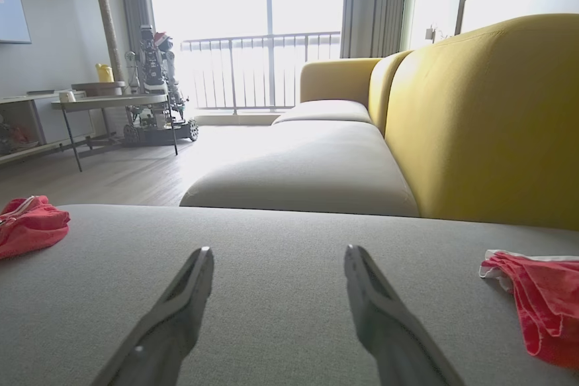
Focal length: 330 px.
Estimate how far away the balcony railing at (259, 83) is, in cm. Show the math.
Real span ≈ 77.2 cm
Endpoints: (257, 36), (261, 109)
Apparent span = √((261 - 257)² + (109 - 36)²) = 73 px
Distance from the camera = focal length · real span / apparent span = 330 · 77.2 / 73 = 349.0 cm
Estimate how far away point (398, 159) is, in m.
1.030
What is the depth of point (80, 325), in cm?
30.6
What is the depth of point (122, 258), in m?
0.410
